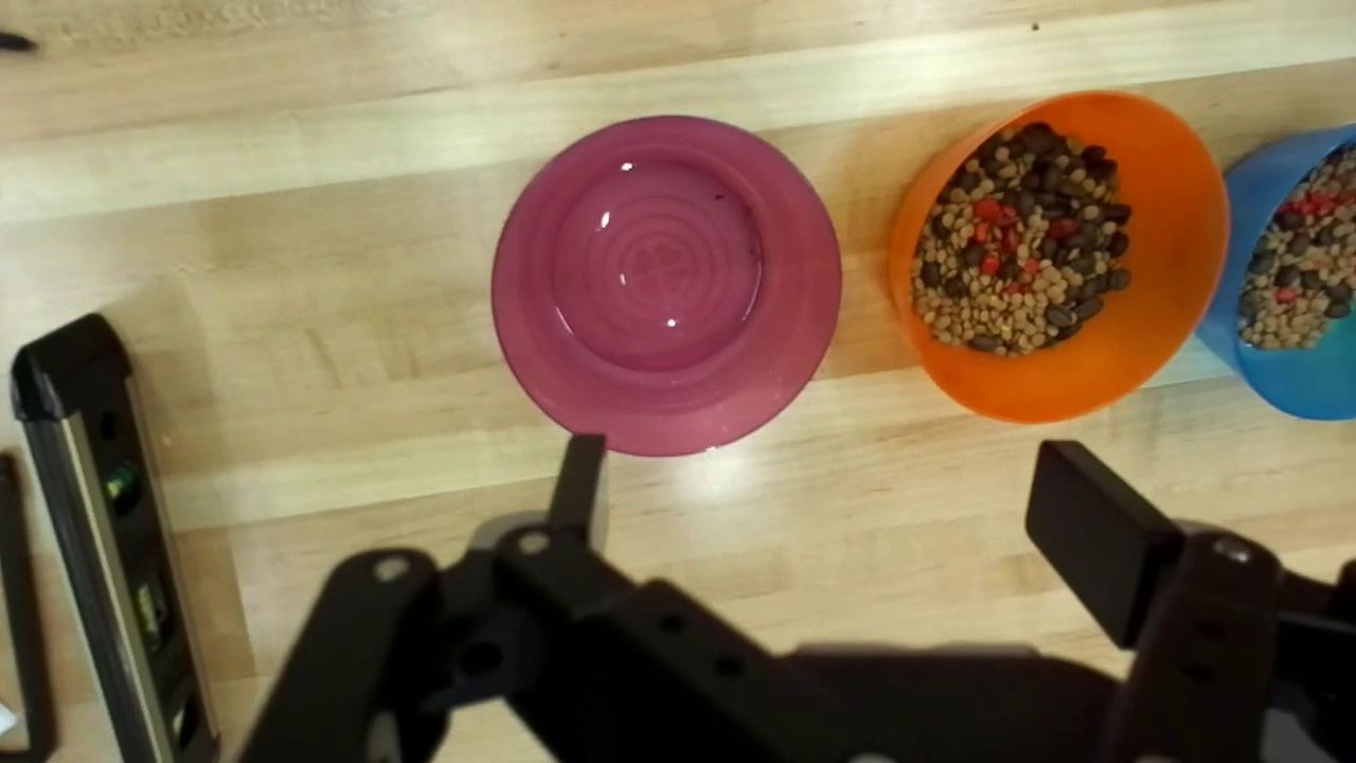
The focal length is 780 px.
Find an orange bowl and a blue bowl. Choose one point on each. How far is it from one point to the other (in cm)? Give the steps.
Orange bowl: pixel (1171, 254), depth ≈ 28.8 cm
Blue bowl: pixel (1308, 383), depth ≈ 33.2 cm
Offset in the image plane ≈ 9.8 cm
Depth offset = 33.2 - 28.8 = 4.4 cm
Distance = √(offset in the image plane² + depth offset²) = √(9.8² + 4.4²) = 10.7 cm
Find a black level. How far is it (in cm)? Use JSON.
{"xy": [116, 509], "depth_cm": 29.0}
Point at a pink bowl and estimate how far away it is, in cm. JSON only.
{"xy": [662, 266], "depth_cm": 29.4}
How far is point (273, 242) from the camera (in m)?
0.289
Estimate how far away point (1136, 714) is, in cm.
7.4
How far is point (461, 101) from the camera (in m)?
0.278
